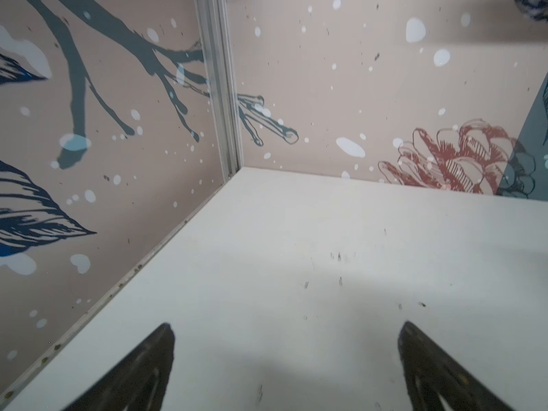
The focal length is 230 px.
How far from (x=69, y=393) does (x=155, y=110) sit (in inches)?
12.73

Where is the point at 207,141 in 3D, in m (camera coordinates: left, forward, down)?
(0.139, 0.492, -0.127)

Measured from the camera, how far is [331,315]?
0.233m

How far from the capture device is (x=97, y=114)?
0.937 feet

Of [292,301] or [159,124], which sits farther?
[159,124]

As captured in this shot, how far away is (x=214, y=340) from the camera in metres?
0.220

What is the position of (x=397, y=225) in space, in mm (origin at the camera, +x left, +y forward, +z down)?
(-187, 341, 28)

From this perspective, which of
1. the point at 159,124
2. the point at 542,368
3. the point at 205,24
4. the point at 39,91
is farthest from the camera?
the point at 205,24

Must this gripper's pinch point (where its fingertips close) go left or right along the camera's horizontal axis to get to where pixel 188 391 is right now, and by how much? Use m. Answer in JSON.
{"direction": "left", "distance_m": 0.071}

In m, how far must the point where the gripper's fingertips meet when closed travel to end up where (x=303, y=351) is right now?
0.136

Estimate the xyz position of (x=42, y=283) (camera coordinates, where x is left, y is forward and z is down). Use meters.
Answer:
(0.245, 0.258, 0.077)

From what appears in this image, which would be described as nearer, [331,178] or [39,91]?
[39,91]

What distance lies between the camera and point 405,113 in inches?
16.54

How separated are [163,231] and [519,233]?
21.56 inches

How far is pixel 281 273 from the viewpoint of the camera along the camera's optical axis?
0.917 feet

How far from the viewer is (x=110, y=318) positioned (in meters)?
0.245

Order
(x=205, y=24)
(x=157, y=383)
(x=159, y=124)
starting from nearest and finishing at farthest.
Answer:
(x=157, y=383) → (x=159, y=124) → (x=205, y=24)

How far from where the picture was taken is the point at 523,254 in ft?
0.927

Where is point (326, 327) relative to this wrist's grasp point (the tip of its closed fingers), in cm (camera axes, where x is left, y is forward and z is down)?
(-4.8, 12.9, 6.1)

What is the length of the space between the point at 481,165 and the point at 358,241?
313mm

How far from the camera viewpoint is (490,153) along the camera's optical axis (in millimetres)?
403

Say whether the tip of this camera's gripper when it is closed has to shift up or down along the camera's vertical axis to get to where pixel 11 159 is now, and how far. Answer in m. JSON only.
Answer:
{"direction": "up", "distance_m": 0.088}

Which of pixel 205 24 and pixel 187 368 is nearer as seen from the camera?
pixel 187 368

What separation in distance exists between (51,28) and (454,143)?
1.938 feet

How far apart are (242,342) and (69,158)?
26.4 cm

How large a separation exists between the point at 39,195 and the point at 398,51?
529 millimetres

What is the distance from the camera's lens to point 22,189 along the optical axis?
0.766ft
